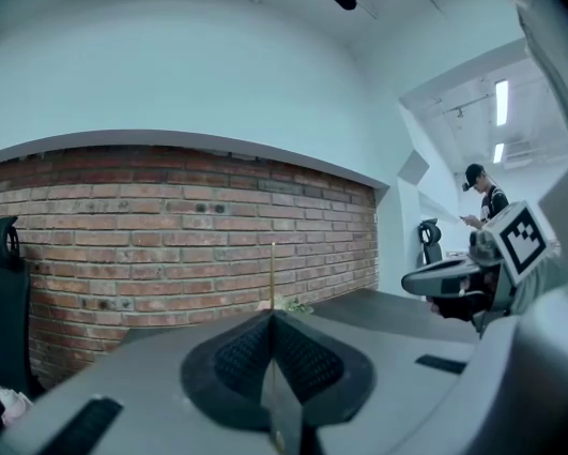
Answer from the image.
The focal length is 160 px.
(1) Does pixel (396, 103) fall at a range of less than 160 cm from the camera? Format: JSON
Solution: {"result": true}
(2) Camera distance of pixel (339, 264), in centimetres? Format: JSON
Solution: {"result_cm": 85.7}
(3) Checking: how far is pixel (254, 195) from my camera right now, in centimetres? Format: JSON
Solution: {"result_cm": 65.6}
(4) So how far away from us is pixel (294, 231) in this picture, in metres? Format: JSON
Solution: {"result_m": 0.736}
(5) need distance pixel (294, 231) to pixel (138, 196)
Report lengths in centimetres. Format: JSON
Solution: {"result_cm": 64.6}
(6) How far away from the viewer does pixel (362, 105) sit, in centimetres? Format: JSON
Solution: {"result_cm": 96.5}
